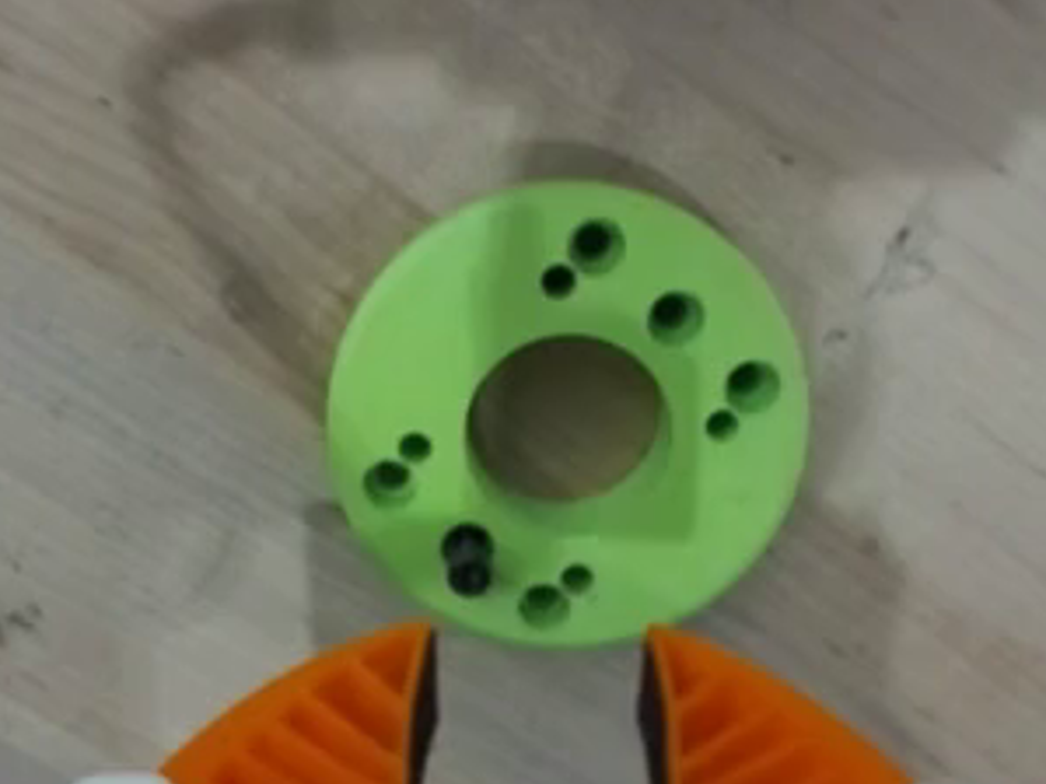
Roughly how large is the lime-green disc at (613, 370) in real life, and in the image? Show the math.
Actual size ≈ 8.6 cm
Edges: (401, 583), (735, 249)
Size in pixels = √((735 − 401)² + (583 − 249)²) = 472 px
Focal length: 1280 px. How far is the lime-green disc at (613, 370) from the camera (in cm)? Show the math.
Distance from the camera = focal length × actual size ÷ size in pixels = 1280 × 8.6 ÷ 472 = 23.3 cm
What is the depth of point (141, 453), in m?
0.252
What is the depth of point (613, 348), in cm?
24.2
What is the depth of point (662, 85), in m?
0.226
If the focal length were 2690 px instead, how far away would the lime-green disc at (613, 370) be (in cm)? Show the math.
Distance from the camera = focal length × actual size ÷ size in pixels = 2690 × 8.6 ÷ 472 = 49.0 cm
